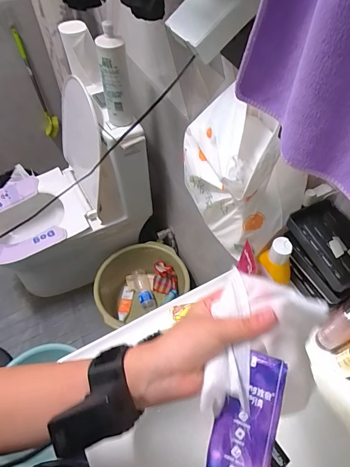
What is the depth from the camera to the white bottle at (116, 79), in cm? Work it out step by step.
Edge pixels: (105, 20), (124, 126)
Actual size across the line of sight ≈ 29.5 cm
Apparent size = √((124 − 105)² + (126 − 20)²) = 108 px
Focal length ≈ 330 px
Distance from the camera = focal length × actual size ÷ apparent size = 330 × 29.5 ÷ 108 = 90.1 cm
